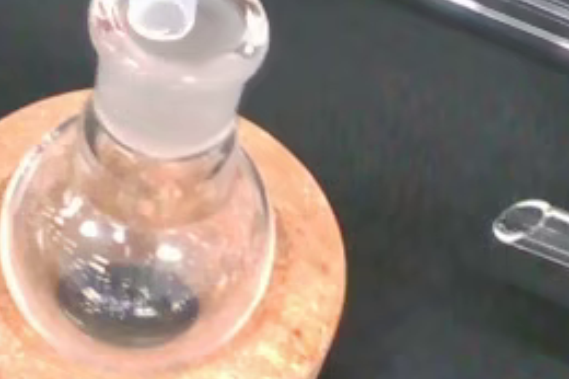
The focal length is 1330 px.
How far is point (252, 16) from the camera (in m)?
0.199
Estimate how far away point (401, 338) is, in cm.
27.9
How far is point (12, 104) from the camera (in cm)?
29.4
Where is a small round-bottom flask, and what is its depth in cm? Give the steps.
Pixel: (136, 228)
Edge pixels: (16, 171), (253, 166)
Span in pixels = sqrt((253 - 16)^2 + (171 - 166)^2) = 237 px
True span ≈ 4.3 cm
Depth = focal length * true span / span in pixels = 1330 * 4.3 / 237 = 24.1 cm
